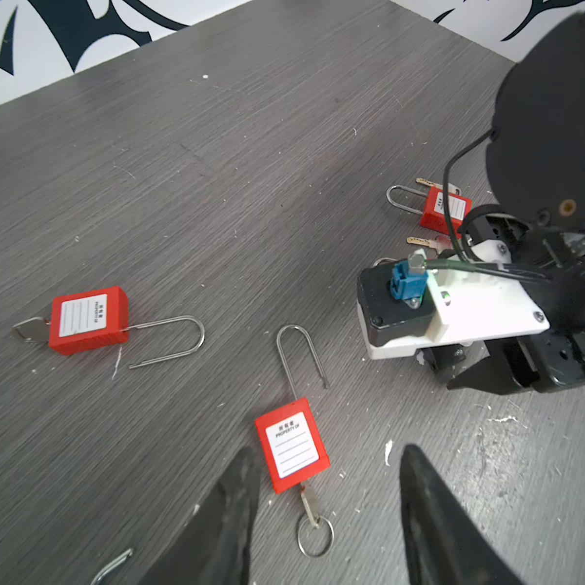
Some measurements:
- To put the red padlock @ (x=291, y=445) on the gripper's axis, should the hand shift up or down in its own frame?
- You'd move down.
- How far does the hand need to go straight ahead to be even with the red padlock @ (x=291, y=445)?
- 9 centimetres from the fingertips.
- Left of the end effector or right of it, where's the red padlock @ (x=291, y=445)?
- Left, I think.
